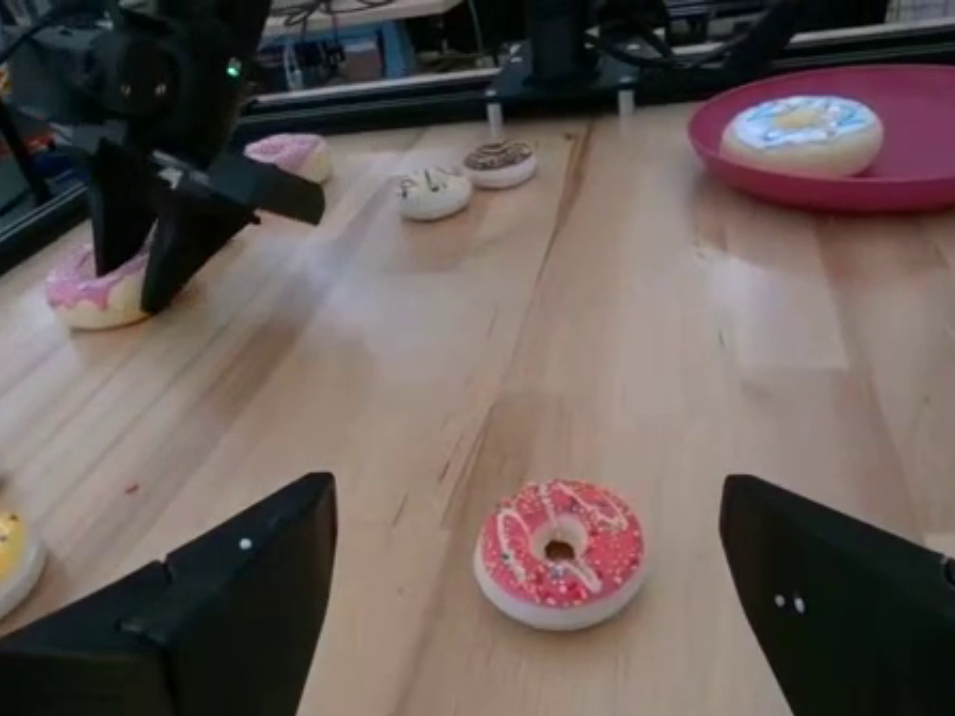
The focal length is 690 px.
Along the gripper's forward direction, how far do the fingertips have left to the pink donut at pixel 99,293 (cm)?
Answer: 26.7 cm
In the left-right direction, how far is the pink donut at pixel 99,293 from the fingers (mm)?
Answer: Left: 211 mm
